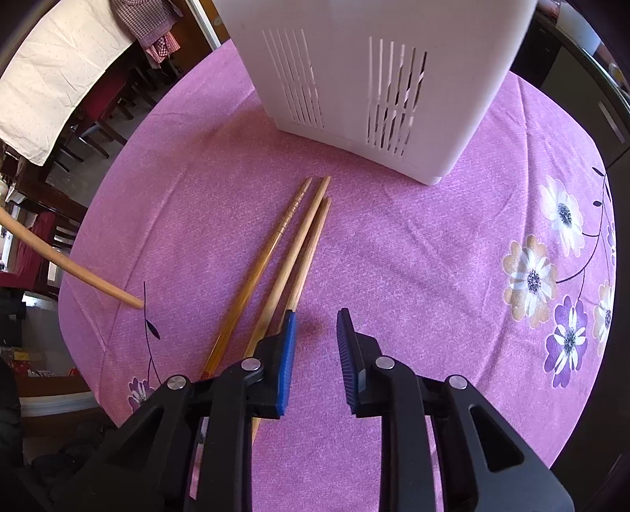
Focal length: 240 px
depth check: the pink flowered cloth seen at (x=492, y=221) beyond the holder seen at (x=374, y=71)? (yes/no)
yes
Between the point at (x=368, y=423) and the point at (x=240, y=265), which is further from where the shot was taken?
The point at (x=240, y=265) is further away.
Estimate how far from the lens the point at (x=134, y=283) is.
Approximately 163 mm.
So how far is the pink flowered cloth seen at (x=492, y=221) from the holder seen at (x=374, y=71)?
They're about 122 mm apart.
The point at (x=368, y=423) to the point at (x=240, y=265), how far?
That's roughly 127 mm.
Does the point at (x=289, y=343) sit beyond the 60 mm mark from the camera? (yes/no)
yes
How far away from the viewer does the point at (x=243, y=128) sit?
I'd say 178 mm.
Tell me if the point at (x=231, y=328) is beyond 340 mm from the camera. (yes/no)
no
